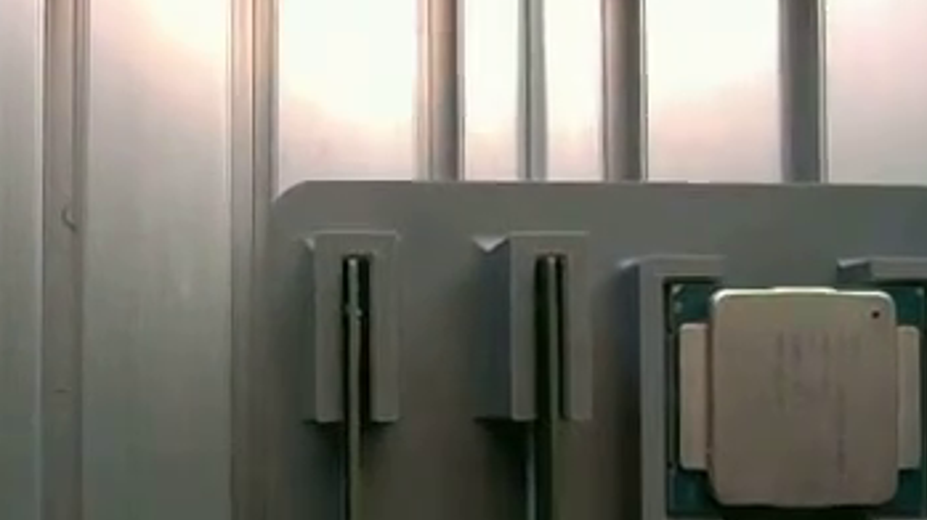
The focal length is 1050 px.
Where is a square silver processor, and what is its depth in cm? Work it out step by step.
Position in the image: (800, 383)
Edge pixels: (802, 290), (802, 508)
Span in the image = 508 - 290 = 218 px
Real span ≈ 4.3 cm
Depth = focal length · real span / span in the image = 1050 · 4.3 / 218 = 20.7 cm
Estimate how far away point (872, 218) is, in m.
0.221
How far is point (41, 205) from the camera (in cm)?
22.2
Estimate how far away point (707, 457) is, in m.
0.205
